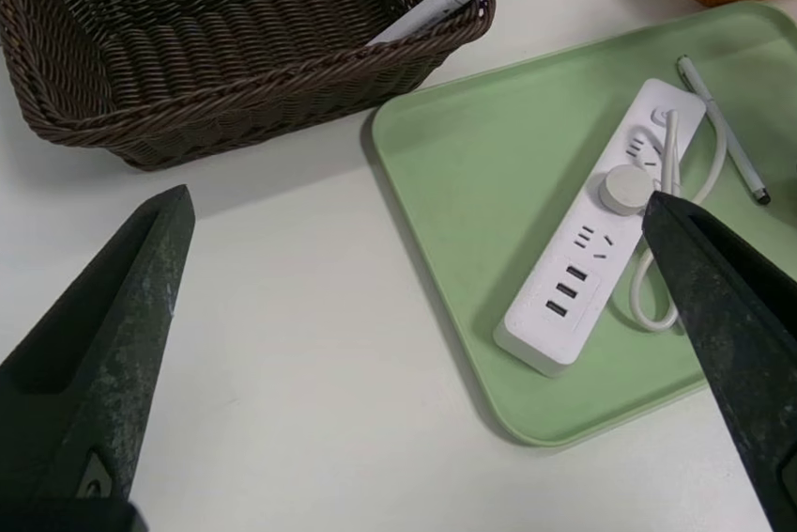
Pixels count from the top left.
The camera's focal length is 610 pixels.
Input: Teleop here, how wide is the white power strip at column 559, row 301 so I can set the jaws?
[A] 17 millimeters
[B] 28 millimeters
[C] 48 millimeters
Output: [C] 48 millimeters
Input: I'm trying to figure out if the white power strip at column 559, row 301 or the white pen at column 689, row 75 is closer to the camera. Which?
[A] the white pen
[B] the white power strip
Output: [B] the white power strip
